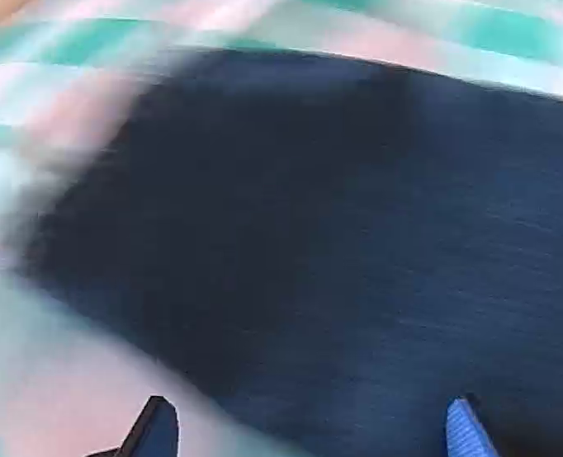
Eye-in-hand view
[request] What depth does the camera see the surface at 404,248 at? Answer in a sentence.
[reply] The range from the camera to the surface at 404,248 is 157 millimeters.
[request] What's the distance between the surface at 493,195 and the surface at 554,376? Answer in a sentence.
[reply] Between the surface at 493,195 and the surface at 554,376, the distance is 69 millimeters.
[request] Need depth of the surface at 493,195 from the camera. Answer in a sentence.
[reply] The surface at 493,195 has a depth from the camera of 167 millimeters.
